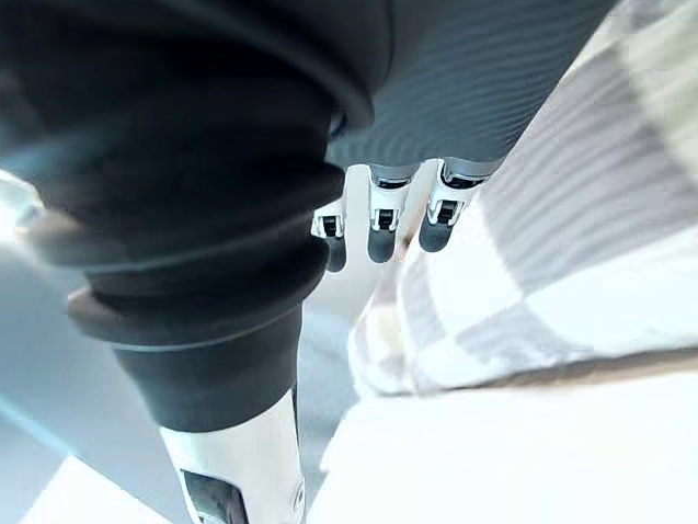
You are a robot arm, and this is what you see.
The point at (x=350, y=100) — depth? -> 6.5 cm.
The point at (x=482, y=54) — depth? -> 6.5 cm.
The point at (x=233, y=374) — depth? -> 7.1 cm.
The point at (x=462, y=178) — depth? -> 12.9 cm.
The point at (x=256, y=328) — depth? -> 6.4 cm.
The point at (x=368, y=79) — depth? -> 6.4 cm.
